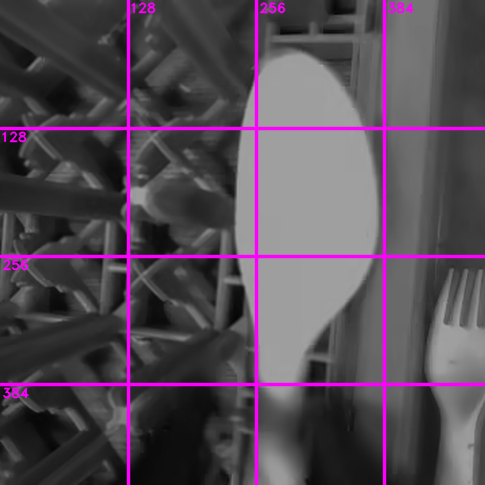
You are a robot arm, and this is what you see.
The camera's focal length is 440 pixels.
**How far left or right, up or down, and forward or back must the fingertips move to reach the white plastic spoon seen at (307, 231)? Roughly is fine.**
Roughly 1 cm right, 4 cm up and 1 cm forward.

